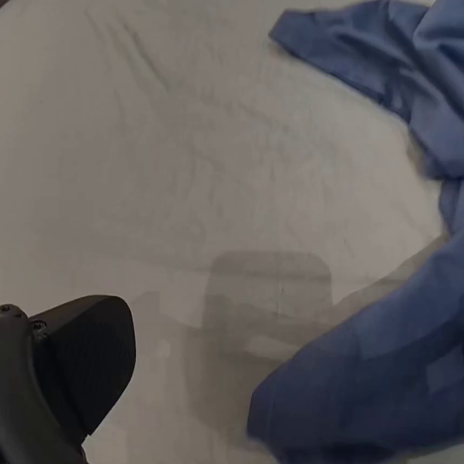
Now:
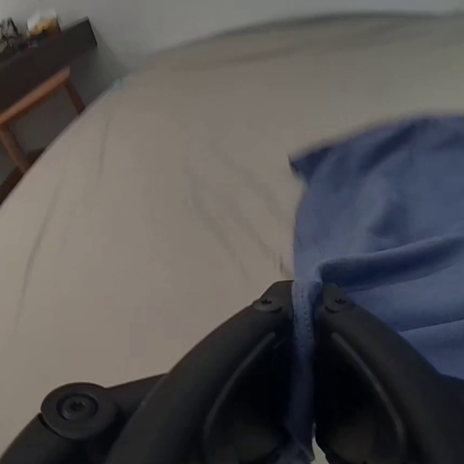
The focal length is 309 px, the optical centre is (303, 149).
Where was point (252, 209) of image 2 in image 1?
[130, 2]
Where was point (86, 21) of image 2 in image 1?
out of view
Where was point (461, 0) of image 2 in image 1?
out of view
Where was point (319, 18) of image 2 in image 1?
out of view
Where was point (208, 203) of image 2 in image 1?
[96, 7]
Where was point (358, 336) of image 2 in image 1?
on the gripper
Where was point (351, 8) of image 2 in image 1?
out of view
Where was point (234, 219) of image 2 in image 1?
[112, 11]
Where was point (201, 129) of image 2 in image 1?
out of view
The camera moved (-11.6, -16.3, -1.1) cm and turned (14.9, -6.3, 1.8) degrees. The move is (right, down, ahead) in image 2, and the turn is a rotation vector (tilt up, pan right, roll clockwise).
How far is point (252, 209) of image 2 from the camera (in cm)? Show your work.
In image 1: (130, 2)
Lens distortion: too large to triangulate
Depth ≈ 38.9 cm
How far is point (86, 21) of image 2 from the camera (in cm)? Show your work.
In image 1: out of view, so can't triangulate
Depth ≈ 107.8 cm
